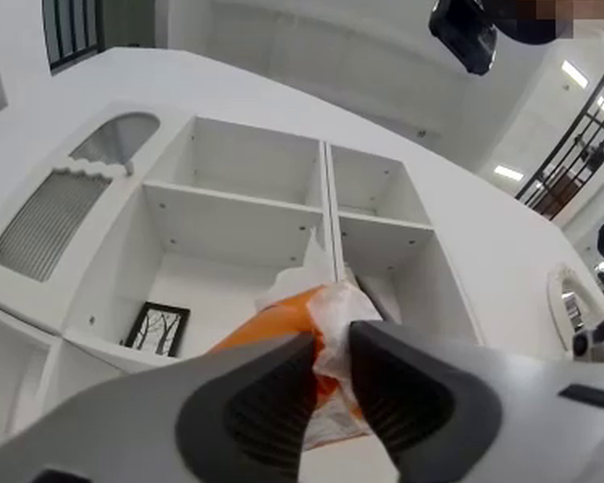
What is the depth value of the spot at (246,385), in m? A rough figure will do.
approx. 0.07 meters
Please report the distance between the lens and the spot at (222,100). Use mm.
approx. 1237 millimeters
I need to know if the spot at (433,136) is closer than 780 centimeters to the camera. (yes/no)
yes
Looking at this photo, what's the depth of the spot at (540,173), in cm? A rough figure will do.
approx. 264 centimeters
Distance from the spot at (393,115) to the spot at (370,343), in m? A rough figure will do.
approx. 4.51 meters
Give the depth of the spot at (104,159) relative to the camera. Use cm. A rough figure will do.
approx. 44 centimeters
